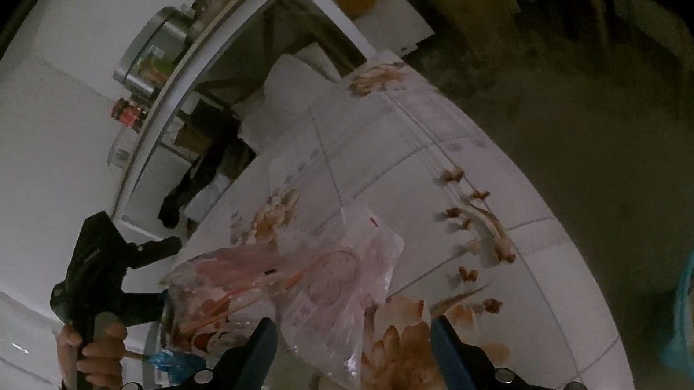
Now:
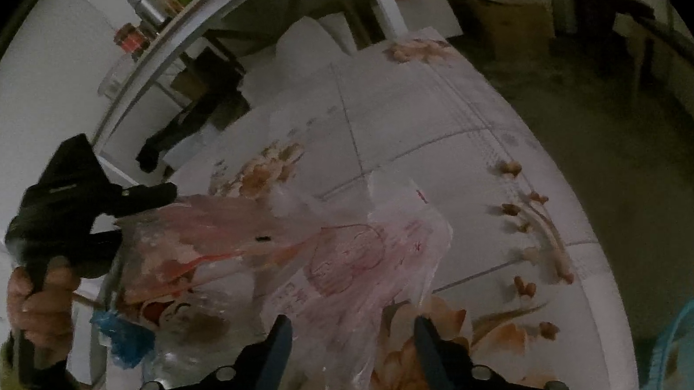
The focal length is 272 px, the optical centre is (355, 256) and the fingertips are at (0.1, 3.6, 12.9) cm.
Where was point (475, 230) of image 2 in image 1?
[425, 236]
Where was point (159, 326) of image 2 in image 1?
[207, 352]
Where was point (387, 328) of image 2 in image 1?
[371, 325]
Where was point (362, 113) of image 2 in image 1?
[336, 152]
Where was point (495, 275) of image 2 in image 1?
[443, 269]
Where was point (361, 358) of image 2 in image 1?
[353, 349]
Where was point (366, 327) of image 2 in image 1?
[353, 325]
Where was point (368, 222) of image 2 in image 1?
[343, 247]
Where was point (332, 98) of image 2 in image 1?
[314, 143]
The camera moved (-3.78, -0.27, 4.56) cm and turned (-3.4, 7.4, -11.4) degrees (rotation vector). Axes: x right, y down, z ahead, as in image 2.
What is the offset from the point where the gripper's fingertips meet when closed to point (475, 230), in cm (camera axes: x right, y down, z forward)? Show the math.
In image 1: (425, 236)
Lens distortion: too large to triangulate
Estimated depth ≈ 13.5 cm
Right of the camera ≈ 6.4 cm
Down from the camera ≈ -1.4 cm
From the fingertips = (right, down, depth) - fingertips = (6.4, -1.4, 13.5) - (0.1, 3.6, 12.9) = (6.3, -5.0, 0.6) cm
If I closed now, would that point be between the fingertips? no
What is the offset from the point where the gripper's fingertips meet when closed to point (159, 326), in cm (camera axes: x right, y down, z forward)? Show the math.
In image 1: (207, 352)
Lens distortion: large, but it mostly cancels out here
Corrected for the turn = (207, 352) rotated by (3.4, -7.4, 11.4) degrees = (145, 305)
Shift in y = 305 - 326 = -21 px
Pixels from centre = 305 - 256 = 49 px
Depth = (focal length · move down - pixels from centre · move ahead) / shift = (272 · (-0.27) - 49 · 4.56) / (-21) = (-73.44 - 223.44) / (-21) = -296.88 / (-21) = 14.1 cm
Right of the camera ≈ -13.0 cm
Down from the camera ≈ 4.7 cm
From the fingertips = (right, down, depth) - fingertips = (-13.0, 4.7, 14.1) - (0.1, 3.6, 12.9) = (-13.1, 1.1, 1.2) cm
If I closed now, would that point be between the fingertips? no
